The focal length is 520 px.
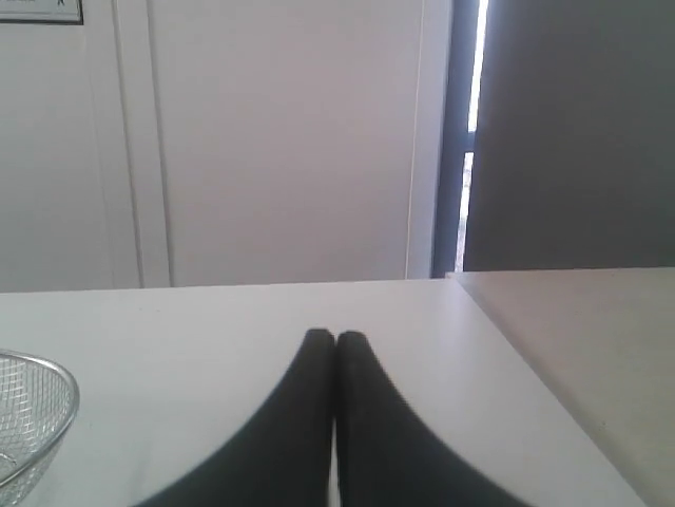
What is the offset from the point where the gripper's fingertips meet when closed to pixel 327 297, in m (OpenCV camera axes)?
(-0.013, 0.060, 0.602)

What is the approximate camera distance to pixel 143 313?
2.251 feet

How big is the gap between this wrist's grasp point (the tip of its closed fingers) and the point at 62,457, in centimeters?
41.1

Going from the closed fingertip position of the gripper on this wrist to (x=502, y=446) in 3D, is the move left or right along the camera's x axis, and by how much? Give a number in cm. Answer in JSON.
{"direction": "right", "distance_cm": 13.6}

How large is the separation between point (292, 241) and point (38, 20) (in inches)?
20.79

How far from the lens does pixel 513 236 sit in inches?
36.87

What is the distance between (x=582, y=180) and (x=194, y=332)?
665mm

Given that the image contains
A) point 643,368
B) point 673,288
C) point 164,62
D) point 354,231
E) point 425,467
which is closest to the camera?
point 425,467

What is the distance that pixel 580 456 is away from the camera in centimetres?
42.1

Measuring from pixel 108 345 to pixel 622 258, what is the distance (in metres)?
0.81

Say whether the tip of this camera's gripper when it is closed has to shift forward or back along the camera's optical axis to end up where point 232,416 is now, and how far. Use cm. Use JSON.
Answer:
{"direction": "forward", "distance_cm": 35.7}

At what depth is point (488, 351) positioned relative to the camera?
1.903 feet

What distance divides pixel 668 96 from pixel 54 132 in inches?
38.24

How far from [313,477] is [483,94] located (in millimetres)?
907

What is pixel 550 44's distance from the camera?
32.87 inches

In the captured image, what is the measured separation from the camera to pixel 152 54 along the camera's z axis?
0.83m

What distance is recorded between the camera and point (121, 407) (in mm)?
494

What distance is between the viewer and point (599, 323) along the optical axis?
652mm

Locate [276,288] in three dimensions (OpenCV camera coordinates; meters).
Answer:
(-0.086, 0.085, 0.753)

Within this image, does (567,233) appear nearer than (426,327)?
No

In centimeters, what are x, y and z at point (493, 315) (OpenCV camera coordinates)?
(20.4, 11.1, 67.6)

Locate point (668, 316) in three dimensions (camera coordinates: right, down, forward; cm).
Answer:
(42.2, 11.0, 66.7)

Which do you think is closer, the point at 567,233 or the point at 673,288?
the point at 673,288

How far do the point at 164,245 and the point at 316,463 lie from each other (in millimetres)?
902

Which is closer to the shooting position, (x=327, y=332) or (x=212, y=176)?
(x=327, y=332)

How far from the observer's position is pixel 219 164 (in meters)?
0.89

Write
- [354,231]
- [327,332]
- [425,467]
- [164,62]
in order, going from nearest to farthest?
[425,467], [327,332], [164,62], [354,231]
